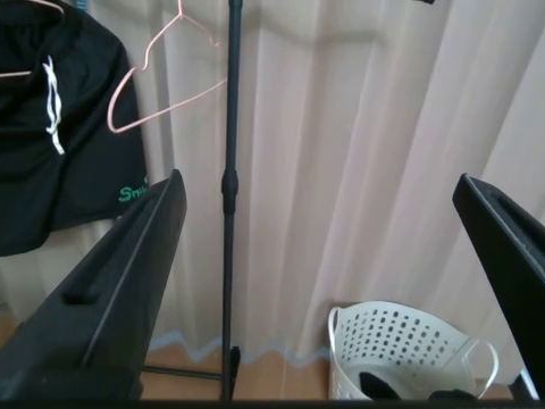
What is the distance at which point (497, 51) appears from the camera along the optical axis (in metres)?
0.729

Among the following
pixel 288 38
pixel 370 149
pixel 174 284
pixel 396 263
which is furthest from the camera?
pixel 174 284

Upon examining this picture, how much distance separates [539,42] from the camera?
0.702 metres

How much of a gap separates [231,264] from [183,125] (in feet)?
1.115

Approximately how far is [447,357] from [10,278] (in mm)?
1429

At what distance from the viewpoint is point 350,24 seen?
0.744 meters

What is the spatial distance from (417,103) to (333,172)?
0.249 m

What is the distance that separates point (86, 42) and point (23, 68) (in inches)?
4.75

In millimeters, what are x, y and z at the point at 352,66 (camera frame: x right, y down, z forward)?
(172, -293, 777)

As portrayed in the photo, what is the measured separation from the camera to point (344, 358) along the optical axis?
4.079 ft

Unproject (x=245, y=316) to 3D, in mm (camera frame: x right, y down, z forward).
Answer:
(-81, 360, 1203)

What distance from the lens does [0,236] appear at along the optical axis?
761 mm

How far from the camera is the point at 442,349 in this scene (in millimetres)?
1131

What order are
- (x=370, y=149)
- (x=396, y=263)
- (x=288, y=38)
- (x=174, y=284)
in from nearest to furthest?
(x=288, y=38) < (x=370, y=149) < (x=396, y=263) < (x=174, y=284)

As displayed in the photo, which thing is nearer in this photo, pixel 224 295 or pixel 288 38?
pixel 288 38

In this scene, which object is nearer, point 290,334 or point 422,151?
point 422,151

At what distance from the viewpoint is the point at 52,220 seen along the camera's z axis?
837 mm

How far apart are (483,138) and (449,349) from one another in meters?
0.667

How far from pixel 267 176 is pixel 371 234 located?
341 millimetres

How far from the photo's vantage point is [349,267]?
1117 mm

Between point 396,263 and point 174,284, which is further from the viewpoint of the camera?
point 174,284

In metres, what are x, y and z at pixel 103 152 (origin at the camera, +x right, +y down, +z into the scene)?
(-0.369, -0.114, 0.839)

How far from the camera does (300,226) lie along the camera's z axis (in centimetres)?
106.3
